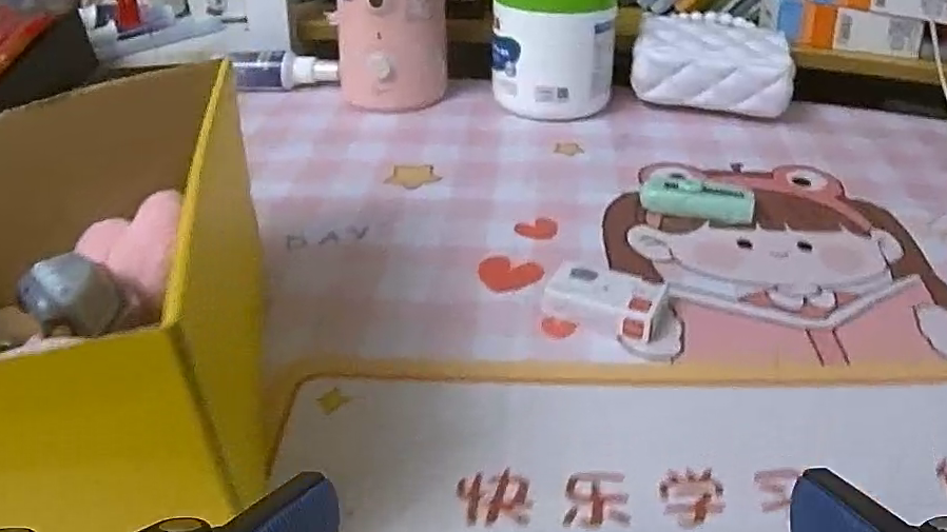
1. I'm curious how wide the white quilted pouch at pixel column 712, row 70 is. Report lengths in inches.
I'd put it at 5 inches.
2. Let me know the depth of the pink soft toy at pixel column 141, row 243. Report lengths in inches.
13 inches or so.
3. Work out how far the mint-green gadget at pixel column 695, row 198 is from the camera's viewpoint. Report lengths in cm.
Its depth is about 46 centimeters.
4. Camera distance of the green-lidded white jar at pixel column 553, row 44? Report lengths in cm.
The green-lidded white jar at pixel column 553, row 44 sits about 54 centimeters away.
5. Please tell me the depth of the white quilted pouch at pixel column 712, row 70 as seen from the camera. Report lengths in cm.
Close to 57 centimeters.
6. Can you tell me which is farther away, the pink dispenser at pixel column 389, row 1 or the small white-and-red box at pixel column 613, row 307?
It would be the pink dispenser.
